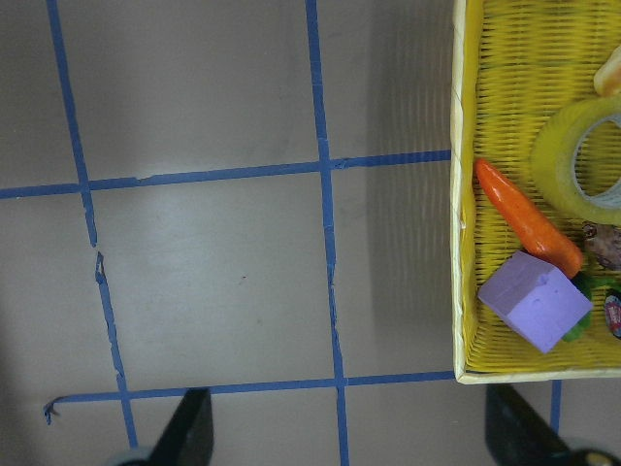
Would lining up on the tape at (559,140) mean heading right? Return JSON.
=> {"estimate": true}
In gripper-forward terms, how far away is the tape at (559,140) from the tips? (Unit: cm) Return JSON.
=> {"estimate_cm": 25.0}
fingertips to the yellow basket at (527,57) under 20 cm? Return JSON.
=> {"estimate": false}
